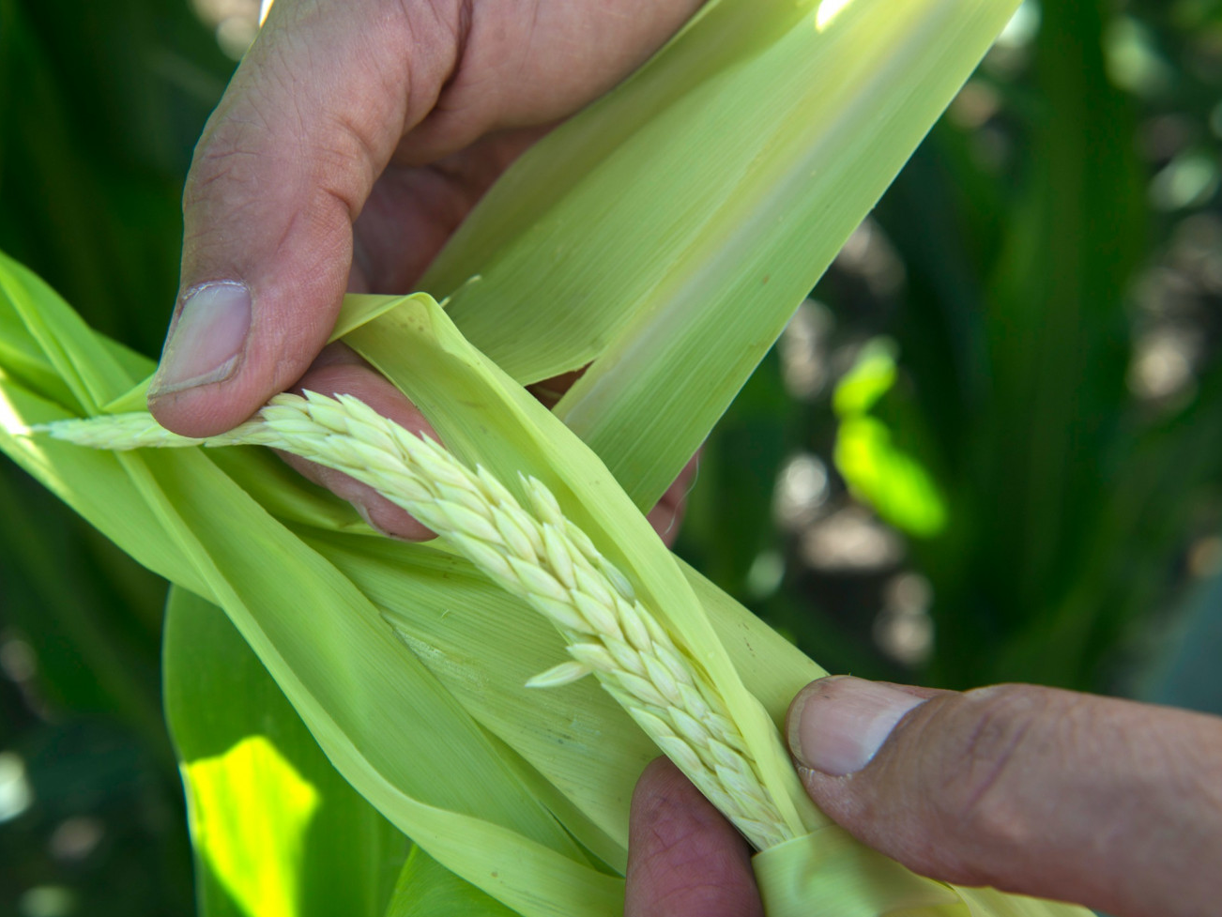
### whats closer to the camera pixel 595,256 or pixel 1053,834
Pixel 1053,834

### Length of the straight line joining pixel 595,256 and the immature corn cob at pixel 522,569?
5.8 centimeters

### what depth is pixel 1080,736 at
11.7 centimeters

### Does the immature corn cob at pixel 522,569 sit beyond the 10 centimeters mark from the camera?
Yes

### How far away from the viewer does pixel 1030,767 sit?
11.8 centimeters

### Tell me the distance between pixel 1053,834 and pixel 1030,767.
0.7 centimeters

